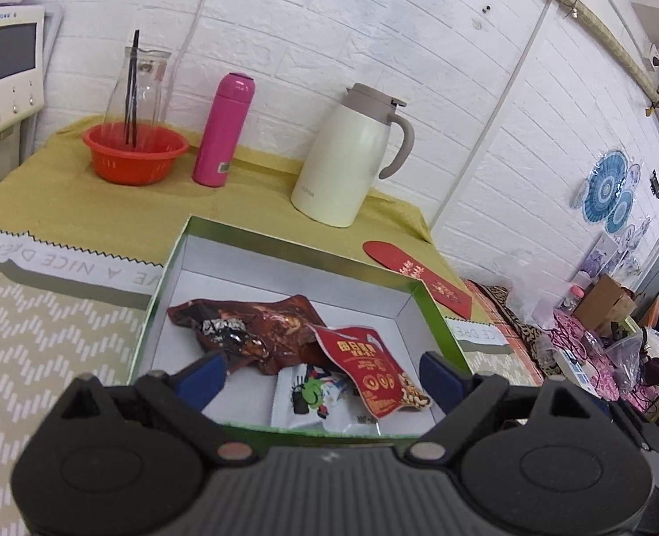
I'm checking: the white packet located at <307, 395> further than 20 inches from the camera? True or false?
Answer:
false
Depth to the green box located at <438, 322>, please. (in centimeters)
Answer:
roughly 34.2 centimeters
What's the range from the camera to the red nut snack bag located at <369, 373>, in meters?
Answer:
roughly 0.266 meters
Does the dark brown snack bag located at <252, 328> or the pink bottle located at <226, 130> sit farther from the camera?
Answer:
the pink bottle
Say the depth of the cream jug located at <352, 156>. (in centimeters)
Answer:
roughly 53.4 centimeters
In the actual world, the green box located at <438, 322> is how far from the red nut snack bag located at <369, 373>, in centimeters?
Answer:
roughly 11.8 centimeters
